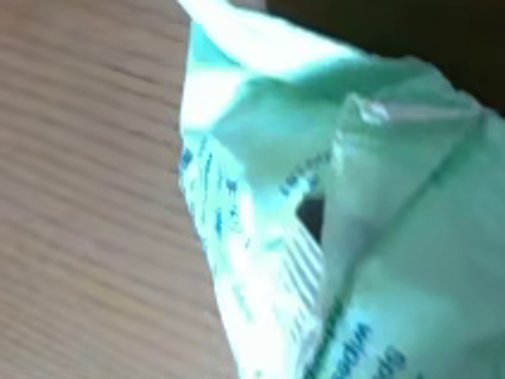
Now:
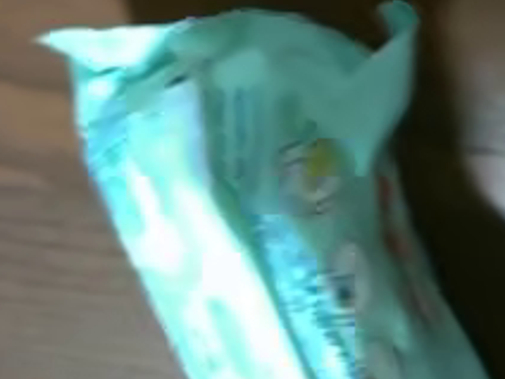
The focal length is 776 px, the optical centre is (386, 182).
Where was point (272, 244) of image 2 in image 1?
moved
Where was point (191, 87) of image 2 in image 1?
moved
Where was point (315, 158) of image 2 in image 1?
moved
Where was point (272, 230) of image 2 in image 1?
moved
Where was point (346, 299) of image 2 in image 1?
out of view
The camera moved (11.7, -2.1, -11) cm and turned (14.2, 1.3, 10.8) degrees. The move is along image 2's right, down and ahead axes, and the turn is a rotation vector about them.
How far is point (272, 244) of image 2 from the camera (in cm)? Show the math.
Match in image 1: it moved, so can't triangulate
Depth by eye ≈ 11.4 cm
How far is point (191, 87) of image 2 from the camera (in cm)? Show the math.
Match in image 1: it moved, so can't triangulate
Depth by eye ≈ 11.2 cm
